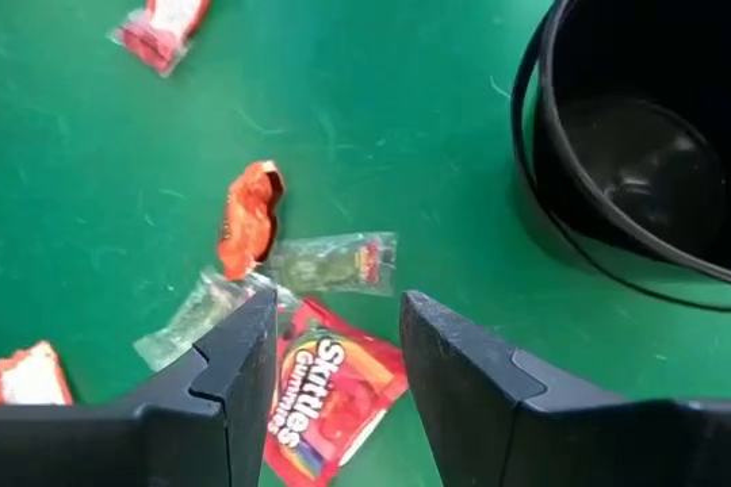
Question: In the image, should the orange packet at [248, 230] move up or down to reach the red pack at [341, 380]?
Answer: down

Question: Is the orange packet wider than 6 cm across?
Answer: no

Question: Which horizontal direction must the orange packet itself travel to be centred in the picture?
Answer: right

